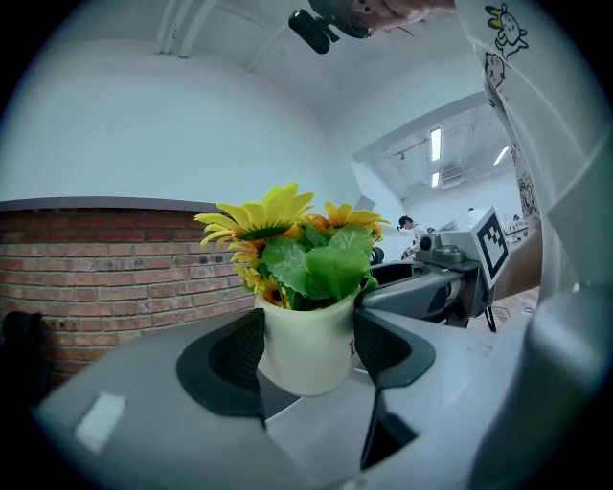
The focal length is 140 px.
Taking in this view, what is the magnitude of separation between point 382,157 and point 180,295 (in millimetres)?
3494

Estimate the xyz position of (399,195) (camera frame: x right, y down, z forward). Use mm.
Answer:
(3061, -1528, 4245)

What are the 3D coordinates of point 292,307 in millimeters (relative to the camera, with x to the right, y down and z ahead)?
(-10, 42, 87)

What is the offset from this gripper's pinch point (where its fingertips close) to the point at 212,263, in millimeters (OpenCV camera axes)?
(-414, 41, 435)

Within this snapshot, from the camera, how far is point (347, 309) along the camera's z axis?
83 millimetres

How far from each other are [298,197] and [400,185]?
492.7 centimetres

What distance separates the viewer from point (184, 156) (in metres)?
0.41

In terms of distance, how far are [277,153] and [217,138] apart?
0.36 metres

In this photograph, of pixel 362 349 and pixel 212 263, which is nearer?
pixel 362 349

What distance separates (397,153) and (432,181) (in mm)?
2195

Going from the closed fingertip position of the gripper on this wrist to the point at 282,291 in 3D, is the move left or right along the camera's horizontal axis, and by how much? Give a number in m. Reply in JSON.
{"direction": "left", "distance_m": 0.025}

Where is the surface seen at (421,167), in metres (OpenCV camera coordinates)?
(2.944, -1.930, 2.929)

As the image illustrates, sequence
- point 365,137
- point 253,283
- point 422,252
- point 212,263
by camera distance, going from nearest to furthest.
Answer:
1. point 253,283
2. point 422,252
3. point 212,263
4. point 365,137

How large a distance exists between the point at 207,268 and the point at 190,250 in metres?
0.10

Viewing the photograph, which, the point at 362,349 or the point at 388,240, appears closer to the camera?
the point at 362,349

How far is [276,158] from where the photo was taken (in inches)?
30.73

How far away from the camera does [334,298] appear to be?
0.09 metres

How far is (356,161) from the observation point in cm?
129.3

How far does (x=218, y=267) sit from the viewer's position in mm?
562

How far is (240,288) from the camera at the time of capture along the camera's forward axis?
607 millimetres

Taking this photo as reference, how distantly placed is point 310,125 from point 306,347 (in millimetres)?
1699

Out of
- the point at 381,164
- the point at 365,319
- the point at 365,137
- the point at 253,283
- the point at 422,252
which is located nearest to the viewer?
the point at 365,319

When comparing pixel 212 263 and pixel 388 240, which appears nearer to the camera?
pixel 212 263

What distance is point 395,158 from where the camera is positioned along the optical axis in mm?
2573

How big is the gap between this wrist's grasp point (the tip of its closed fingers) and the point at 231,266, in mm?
609

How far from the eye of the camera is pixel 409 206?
427.9 centimetres

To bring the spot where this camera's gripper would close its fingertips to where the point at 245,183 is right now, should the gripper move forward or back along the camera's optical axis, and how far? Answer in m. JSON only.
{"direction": "forward", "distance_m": 0.493}
